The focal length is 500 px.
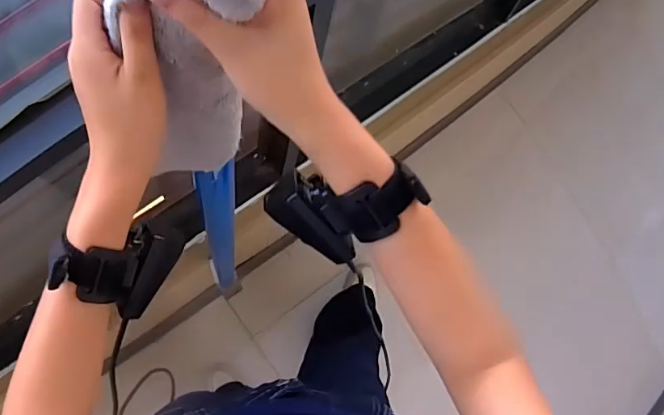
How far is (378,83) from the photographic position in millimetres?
1160

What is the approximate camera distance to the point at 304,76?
250 mm

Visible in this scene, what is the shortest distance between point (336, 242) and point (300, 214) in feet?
0.11

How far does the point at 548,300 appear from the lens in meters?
1.76

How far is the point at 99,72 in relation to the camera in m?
0.25

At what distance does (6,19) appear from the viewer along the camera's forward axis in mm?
401

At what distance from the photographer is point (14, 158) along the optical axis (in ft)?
1.30

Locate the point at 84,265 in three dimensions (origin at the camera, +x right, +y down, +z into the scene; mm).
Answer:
(-144, 34, 264)

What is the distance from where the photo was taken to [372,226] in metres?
0.29

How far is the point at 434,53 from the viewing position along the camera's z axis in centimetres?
123.6

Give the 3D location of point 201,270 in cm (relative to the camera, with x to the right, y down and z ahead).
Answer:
(-30.0, 14.6, 111.7)

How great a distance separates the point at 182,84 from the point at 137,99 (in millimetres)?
40

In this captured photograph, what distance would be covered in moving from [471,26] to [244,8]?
120.8 cm

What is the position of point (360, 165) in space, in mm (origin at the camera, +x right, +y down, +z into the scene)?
(16, -24, 284)

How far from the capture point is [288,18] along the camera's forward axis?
0.24m
